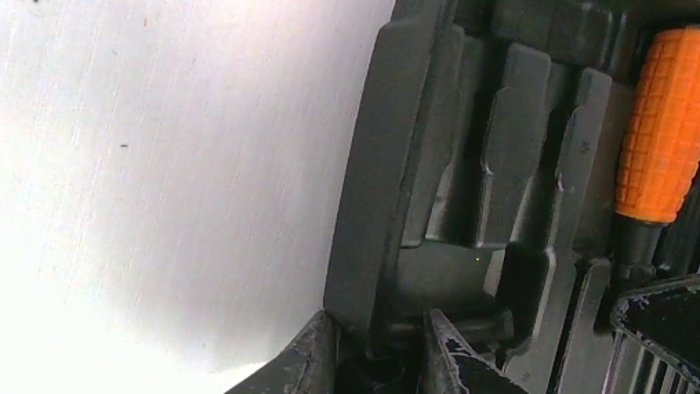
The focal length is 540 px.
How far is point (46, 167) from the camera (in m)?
0.105
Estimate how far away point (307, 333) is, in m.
0.125
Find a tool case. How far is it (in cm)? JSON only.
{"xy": [478, 208], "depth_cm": 13.8}
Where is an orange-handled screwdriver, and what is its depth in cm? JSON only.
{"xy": [682, 71], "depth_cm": 16.1}
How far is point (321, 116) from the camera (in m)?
0.134
